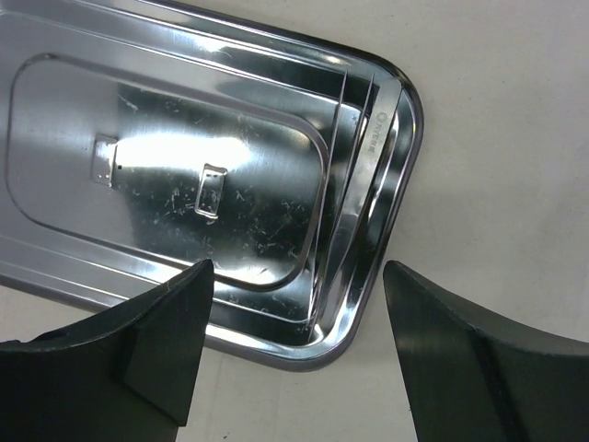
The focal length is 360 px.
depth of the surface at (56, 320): 212 mm
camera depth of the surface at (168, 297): 101 mm
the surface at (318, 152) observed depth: 176 mm
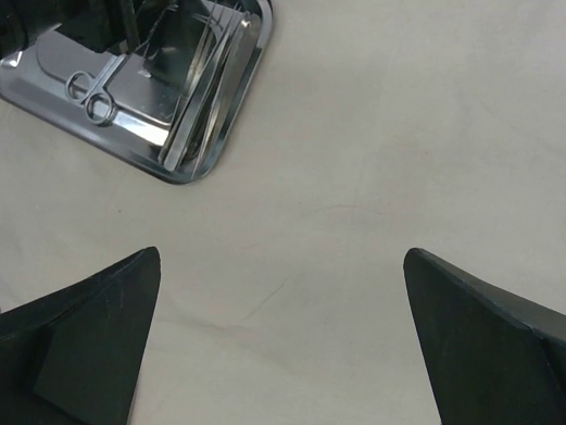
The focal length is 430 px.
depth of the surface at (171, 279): 338 mm
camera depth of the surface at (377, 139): 293 mm
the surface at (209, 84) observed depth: 325 mm
